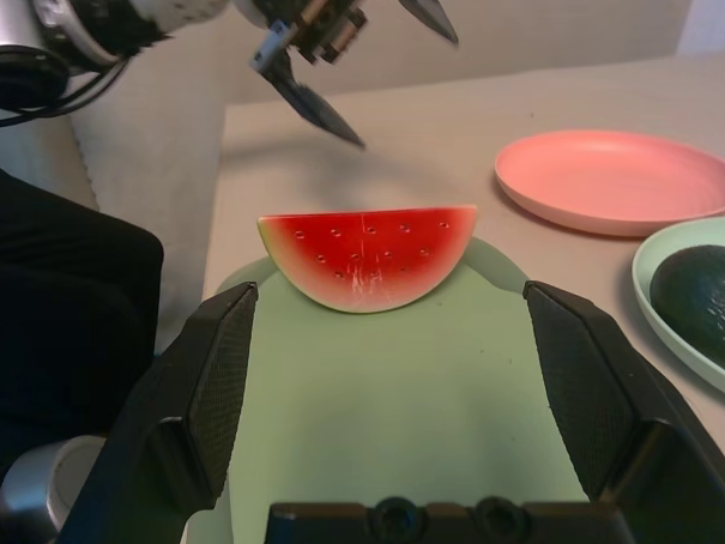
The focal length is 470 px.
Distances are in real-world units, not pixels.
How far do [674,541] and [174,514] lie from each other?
3.28 inches

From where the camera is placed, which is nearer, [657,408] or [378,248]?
[657,408]

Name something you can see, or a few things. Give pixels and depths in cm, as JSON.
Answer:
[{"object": "watermelon", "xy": [369, 254], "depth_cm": 29.8}]

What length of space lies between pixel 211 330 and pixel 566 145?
48.4 cm

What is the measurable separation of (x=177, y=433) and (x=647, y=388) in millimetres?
82

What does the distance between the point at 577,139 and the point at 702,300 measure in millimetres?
302

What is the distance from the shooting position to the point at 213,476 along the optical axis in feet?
0.29

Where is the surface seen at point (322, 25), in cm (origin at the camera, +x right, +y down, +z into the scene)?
(-2.5, -15.8, 30.1)

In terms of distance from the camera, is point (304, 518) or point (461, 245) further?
point (461, 245)

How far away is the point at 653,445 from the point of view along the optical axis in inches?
3.11

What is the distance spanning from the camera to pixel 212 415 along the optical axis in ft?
0.30

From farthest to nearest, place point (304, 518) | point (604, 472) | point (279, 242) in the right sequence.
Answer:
point (279, 242), point (604, 472), point (304, 518)

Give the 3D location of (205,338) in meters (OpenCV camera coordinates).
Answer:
(-0.032, 0.014, 0.097)

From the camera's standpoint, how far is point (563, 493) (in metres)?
0.19

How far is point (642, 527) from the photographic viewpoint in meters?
0.08

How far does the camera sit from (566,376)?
4.22 inches

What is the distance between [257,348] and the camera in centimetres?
28.0

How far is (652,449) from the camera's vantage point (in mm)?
79
